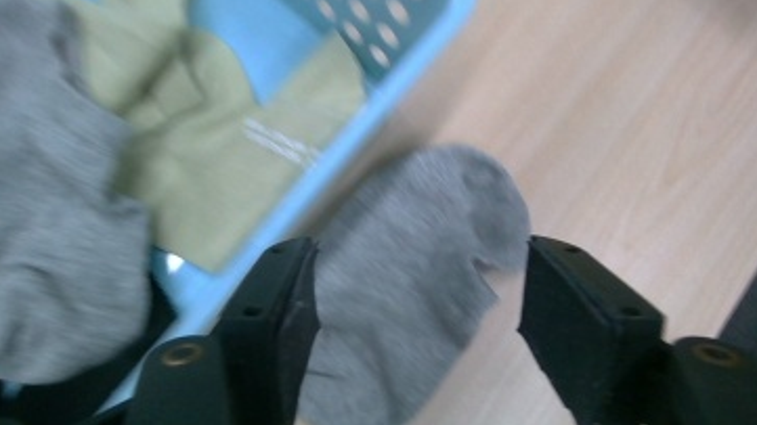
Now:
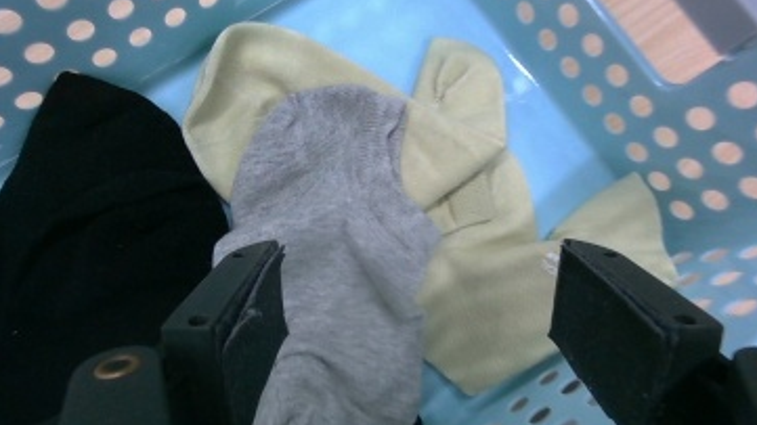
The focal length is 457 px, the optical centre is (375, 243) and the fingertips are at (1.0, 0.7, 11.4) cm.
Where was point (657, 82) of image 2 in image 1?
out of view
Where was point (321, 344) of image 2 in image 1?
[30, 254]
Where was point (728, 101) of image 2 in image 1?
out of view
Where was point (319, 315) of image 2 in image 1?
[26, 227]
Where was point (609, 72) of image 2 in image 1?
out of view
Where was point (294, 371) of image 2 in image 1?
[7, 285]
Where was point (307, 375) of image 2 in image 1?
[21, 286]
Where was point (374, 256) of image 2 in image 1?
[63, 160]
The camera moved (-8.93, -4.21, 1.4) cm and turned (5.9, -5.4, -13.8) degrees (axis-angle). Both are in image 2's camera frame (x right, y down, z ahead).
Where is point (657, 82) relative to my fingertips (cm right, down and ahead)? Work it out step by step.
In image 1: out of view, so can't triangulate
Depth by eye ≈ 16.3 cm
Right of the camera ≈ 10.2 cm
Down from the camera ≈ -5.8 cm
Offset = (right, down, depth) − fingertips = (10.2, -5.8, 16.3) − (1.0, 0.7, 11.4) = (9.2, -6.5, 4.9) cm
Between the fingers? no
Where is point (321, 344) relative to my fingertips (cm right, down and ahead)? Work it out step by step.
In image 1: (30, 254)
Lens distortion: small
Without the rotation = (30, 254) rotated by (-5.9, 5.4, 13.8) degrees = (95, 226)
Parallax in x = 95 − 321 = -226 px
Pixels from centre = 95 − 375 = -280 px
Depth = (focal length × move right − pixels from centre × move ahead) / parallax = (457 × (-8.93) − (-280) × 1.4) / (-226) = (-4081.01 − (-392)) / (-226) = -3689.01 / (-226) = 16.3 cm
Right of the camera = (x − centre x) × depth / focal length = (321 − 375) × 16.3 / 457 = -1.9 cm
Down from the camera = (y − centre y) × depth / focal length = (344 − 243) × 16.3 / 457 = 3.6 cm
Offset = (right, down, depth) − fingertips = (-1.9, 3.6, 16.3) − (1.0, 0.7, 11.4) = (-2.9, 2.9, 4.9) cm
Between the fingers? no
